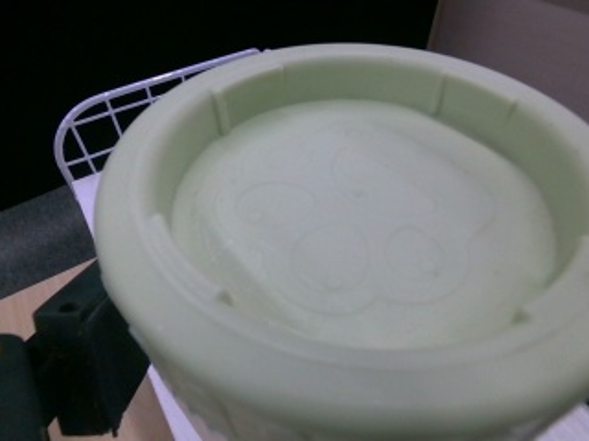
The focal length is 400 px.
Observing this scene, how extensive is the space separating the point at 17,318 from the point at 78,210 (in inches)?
44.47

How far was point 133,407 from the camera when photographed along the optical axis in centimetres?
36.6

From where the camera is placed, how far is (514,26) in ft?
4.020

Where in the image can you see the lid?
(374,239)

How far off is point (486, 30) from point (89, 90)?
1241 millimetres

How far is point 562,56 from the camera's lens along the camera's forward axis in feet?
3.843

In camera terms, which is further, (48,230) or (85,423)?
(48,230)

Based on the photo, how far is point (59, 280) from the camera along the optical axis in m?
0.466

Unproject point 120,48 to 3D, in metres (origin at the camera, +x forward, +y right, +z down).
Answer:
(1.074, -0.463, -0.460)

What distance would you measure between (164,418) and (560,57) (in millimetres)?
1399

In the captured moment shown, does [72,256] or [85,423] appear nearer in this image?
[85,423]

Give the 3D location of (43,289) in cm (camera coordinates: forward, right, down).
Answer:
(45.8, -28.4, 7.8)

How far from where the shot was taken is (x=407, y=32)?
1402 millimetres

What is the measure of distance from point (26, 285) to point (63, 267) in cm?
11.1

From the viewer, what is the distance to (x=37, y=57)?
3.293 feet

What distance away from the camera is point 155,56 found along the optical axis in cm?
112.8

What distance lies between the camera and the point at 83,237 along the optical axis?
53.89 inches
